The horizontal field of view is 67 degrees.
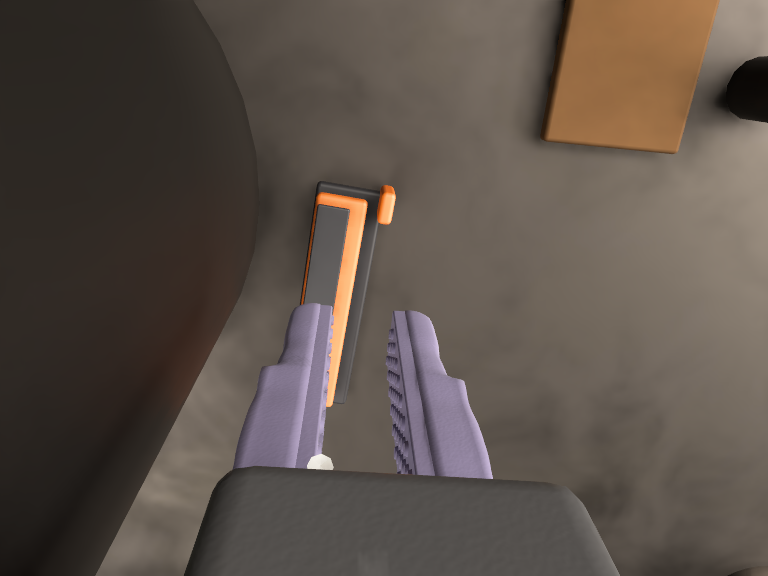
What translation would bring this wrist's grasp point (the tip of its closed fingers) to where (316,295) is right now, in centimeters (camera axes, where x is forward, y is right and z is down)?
(9.2, -2.3, -1.0)

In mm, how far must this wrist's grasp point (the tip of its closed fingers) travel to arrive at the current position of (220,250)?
57

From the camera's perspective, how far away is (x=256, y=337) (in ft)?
0.937

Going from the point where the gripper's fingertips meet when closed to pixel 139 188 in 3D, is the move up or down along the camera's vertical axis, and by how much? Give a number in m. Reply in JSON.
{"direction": "up", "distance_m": 0.035}

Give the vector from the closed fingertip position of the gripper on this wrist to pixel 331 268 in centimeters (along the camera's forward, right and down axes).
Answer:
(8.8, -1.6, -2.2)

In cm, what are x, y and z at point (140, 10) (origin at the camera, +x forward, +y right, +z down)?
(16.2, -6.8, -7.7)

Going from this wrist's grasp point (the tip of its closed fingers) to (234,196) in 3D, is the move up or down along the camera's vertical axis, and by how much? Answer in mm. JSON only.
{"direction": "up", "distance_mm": 46}

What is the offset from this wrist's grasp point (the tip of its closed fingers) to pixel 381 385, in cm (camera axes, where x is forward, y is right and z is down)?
(13.0, 0.6, 3.7)

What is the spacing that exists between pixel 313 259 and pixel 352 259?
0.017 metres

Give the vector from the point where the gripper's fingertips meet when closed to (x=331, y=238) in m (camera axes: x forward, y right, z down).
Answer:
(0.083, -0.016, -0.035)

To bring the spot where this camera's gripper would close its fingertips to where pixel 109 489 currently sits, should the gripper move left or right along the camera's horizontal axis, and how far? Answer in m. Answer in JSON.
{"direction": "left", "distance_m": 0.046}

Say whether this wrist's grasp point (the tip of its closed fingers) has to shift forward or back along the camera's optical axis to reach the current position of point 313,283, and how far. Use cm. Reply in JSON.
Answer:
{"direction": "forward", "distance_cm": 9.0}

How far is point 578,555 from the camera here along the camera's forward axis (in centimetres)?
4.3

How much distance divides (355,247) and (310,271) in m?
0.022

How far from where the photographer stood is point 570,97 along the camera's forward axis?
24.2 cm

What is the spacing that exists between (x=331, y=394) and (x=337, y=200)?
9.5cm

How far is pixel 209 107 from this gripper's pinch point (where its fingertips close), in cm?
9.2

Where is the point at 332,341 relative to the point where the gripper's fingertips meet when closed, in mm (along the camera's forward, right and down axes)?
(103, -17, 12)

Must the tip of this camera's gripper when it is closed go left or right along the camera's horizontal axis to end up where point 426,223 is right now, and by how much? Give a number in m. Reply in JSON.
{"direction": "right", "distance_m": 0.026}

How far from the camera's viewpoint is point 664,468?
0.323 m
